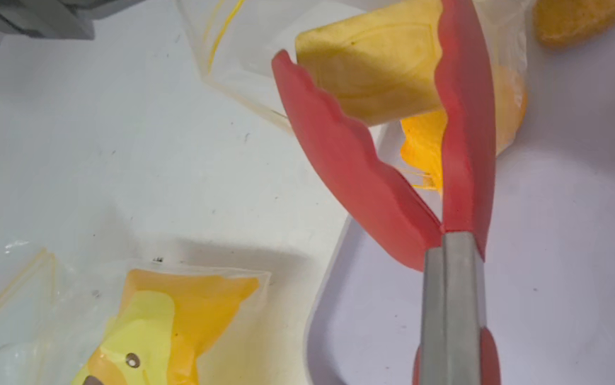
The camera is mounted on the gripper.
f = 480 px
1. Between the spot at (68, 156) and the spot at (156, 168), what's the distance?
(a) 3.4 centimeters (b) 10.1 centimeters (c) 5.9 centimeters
b
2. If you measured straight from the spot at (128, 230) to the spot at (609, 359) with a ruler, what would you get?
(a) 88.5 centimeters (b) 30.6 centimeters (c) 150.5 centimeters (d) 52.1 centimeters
b
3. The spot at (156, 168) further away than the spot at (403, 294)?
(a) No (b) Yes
b
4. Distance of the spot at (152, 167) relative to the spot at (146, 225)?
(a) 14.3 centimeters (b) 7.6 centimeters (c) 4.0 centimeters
c
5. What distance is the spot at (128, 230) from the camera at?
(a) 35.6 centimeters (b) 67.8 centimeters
a
